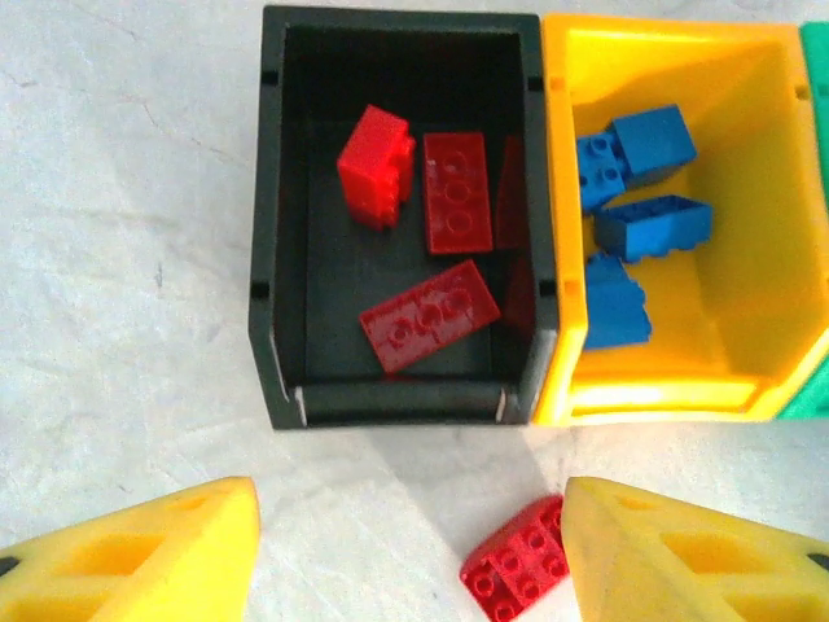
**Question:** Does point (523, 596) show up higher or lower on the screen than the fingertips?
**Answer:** lower

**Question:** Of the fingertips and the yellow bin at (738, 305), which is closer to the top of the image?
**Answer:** the yellow bin at (738, 305)

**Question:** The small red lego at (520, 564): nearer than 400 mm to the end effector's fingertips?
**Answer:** yes

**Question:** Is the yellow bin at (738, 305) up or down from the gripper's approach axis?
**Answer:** down

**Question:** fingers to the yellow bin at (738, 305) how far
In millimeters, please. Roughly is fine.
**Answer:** 235

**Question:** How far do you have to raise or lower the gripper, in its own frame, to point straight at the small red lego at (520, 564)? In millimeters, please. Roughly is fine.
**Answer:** 138 down

